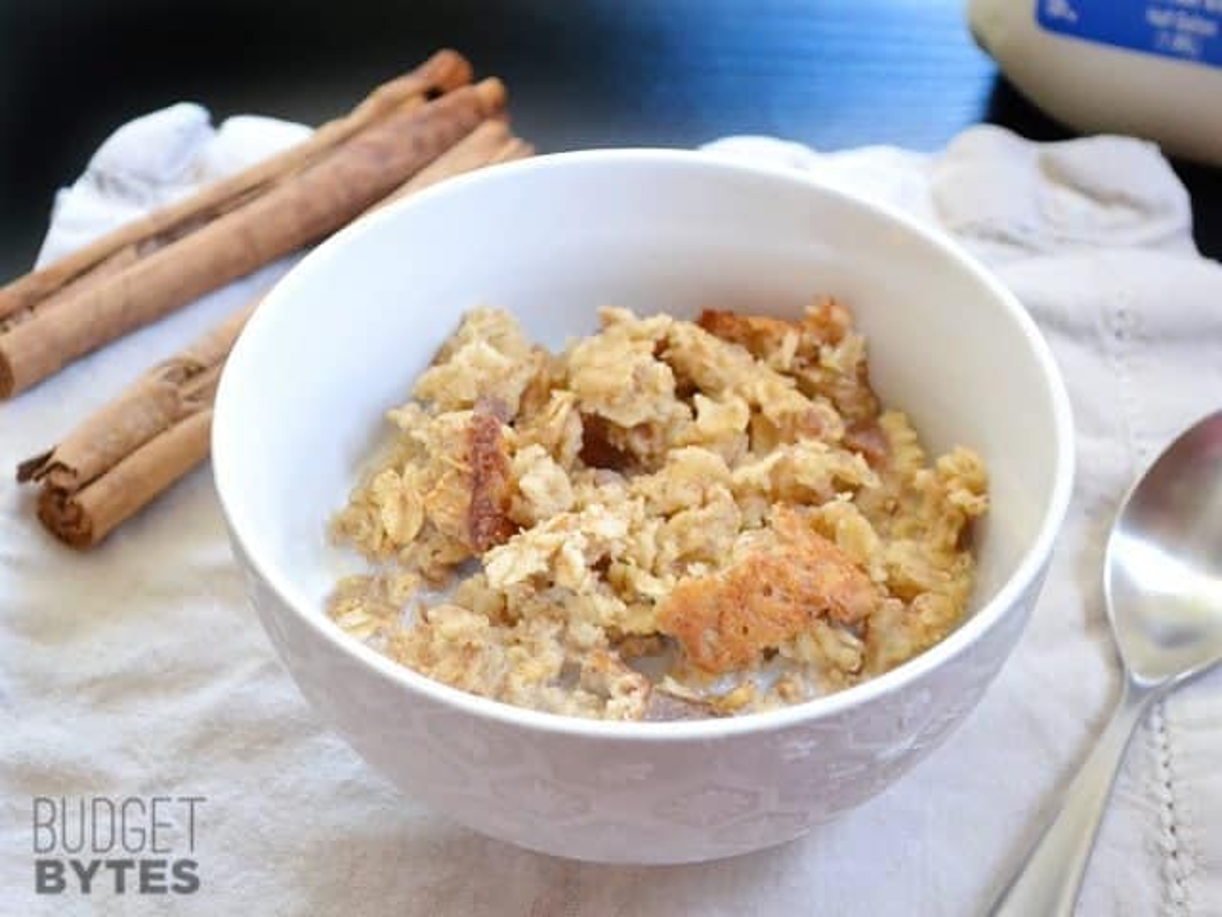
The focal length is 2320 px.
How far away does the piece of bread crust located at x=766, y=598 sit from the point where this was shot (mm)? It's roughly 367 millimeters from the lens.
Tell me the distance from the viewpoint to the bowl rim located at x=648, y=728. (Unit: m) About 0.329 meters.
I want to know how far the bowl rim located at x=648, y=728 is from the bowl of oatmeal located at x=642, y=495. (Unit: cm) It's about 6.9 centimeters.
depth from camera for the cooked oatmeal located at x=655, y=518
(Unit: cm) I'd estimate 38.7 centimeters.
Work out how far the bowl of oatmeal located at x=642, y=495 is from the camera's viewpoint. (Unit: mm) It's 391 millimeters away.
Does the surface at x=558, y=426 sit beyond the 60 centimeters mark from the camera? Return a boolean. false
